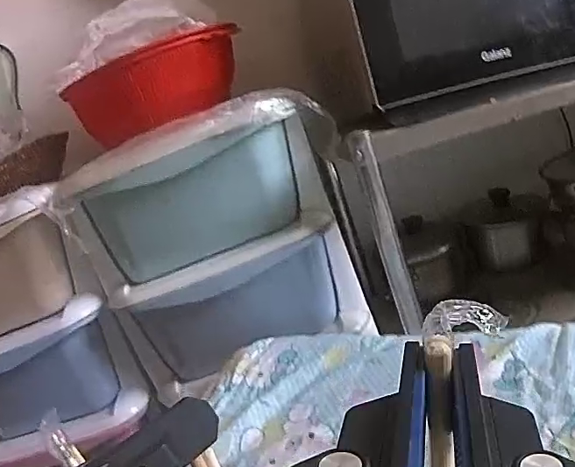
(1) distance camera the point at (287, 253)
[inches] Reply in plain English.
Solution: In camera coordinates, the point at (287, 253) has a depth of 27.7 inches.
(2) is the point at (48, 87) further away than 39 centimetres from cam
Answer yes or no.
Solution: Yes
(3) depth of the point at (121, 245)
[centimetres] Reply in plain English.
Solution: The z-distance from the camera to the point at (121, 245) is 72.3 centimetres.
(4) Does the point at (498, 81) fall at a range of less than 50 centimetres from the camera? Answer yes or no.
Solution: No
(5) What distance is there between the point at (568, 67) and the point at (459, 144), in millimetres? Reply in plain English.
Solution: The direct distance between the point at (568, 67) and the point at (459, 144) works out to 378 millimetres.
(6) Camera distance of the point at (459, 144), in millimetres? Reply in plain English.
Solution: The point at (459, 144) is at a depth of 1057 millimetres.
